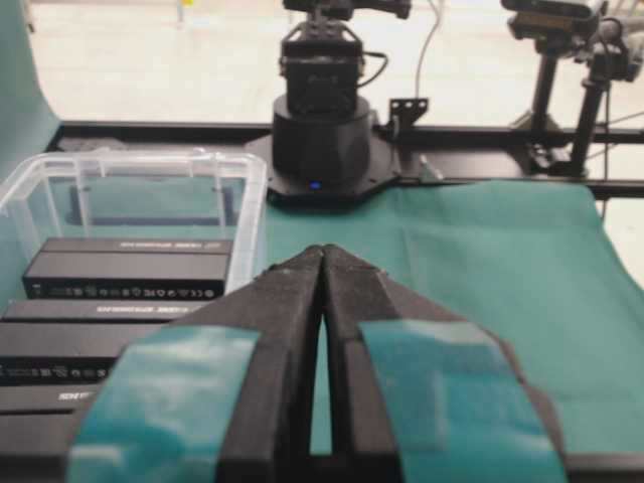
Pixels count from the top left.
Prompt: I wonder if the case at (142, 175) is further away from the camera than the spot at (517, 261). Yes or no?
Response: No

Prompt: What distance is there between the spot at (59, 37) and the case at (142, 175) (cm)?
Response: Roughly 358.9 centimeters

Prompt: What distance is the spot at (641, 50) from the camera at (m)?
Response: Roughly 0.661 meters

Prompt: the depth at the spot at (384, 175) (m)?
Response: Roughly 0.713 meters

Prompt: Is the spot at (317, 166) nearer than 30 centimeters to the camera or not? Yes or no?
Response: No

